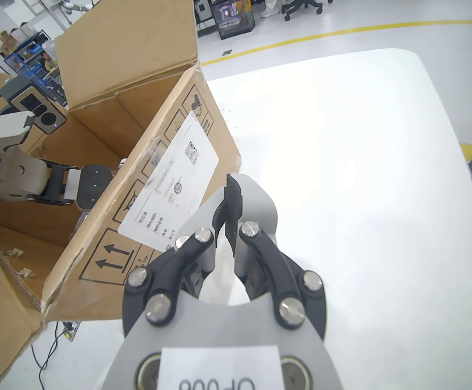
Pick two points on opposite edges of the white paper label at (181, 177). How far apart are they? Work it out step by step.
Real size: about 12.7 cm
Endpoints: (142, 243), (207, 137)
Apparent size = sqrt((207 - 142)^2 + (243 - 137)^2) = 124 px
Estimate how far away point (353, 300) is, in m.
0.161
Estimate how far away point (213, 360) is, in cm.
4.5
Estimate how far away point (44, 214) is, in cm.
28.7
